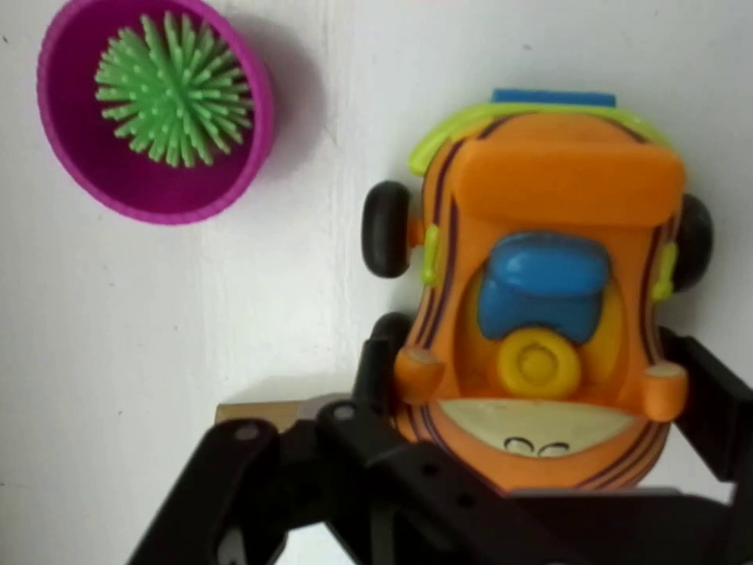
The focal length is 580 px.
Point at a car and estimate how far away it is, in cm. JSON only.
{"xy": [569, 184], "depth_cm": 12.1}
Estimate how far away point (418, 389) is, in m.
0.132
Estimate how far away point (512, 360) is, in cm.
13.4
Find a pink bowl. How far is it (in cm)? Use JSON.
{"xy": [168, 214], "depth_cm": 15.5}
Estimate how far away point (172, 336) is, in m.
0.206
